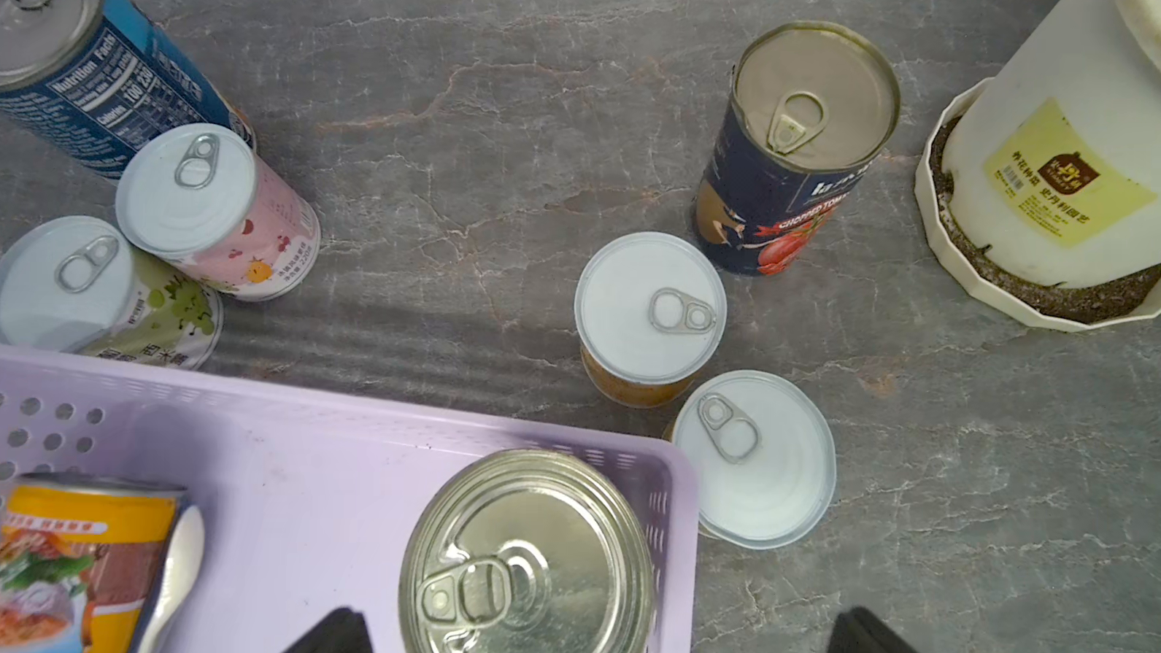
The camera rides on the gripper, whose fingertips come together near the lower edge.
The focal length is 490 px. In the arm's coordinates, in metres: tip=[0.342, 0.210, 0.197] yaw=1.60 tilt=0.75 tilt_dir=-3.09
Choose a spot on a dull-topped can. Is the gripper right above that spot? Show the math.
Dull-topped can: pixel (208, 210)
Spot straight below the gripper: (599, 591)
Offset right in the picture ≈ -0.208 m
Offset up in the picture ≈ 0.165 m
Picture right, in the arm's axes = (cos(yaw), sin(yaw)) = (cos(1.60), sin(1.60)) = (-0.029, 1.000)
Picture up, in the arm's axes = (-sin(yaw), cos(yaw)) = (-1.000, -0.029)
Move = offset right × picture right + offset up × picture up = -0.208 × (-0.029, 1.000) + 0.165 × (-1.000, -0.029) = (-0.159, -0.213) m
New position = tip + move = (0.342, 0.210) + (-0.159, -0.213) = (0.183, -0.003) m
Distance to move = √((-0.159)² + (-0.213)²) = 0.266 m
Lined up (within 0.02 m)? 0.266 ≥ 0.02, so no
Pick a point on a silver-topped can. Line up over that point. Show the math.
Silver-topped can: pixel (525, 568)
Spot straight below the gripper: (599, 591)
Offset right in the picture ≈ -0.025 m
Offset up in the picture ≈ 0.006 m
Picture right, in the arm's axes = (cos(yaw), sin(yaw)) = (cos(1.60), sin(1.60)) = (-0.029, 1.000)
Picture up, in the arm's axes = (-sin(yaw), cos(yaw)) = (-1.000, -0.029)
Move = offset right × picture right + offset up × picture up = -0.025 × (-0.029, 1.000) + 0.006 × (-1.000, -0.029) = (-0.005, -0.025) m
New position = tip + move = (0.342, 0.210) + (-0.005, -0.025) = (0.337, 0.185) m
Distance to move = √((-0.005)² + (-0.025)²) = 0.025 m
Lined up before moving (within 0.02 m)? 0.025 ≥ 0.02, so no
